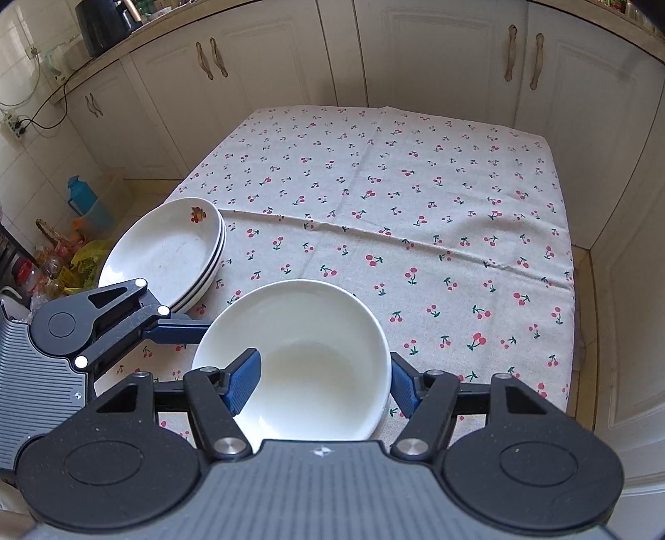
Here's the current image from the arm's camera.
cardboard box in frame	nope
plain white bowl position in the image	[299, 357]
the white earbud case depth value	white earbud case not found
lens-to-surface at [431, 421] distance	6.6 cm
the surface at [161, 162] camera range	121.9 cm
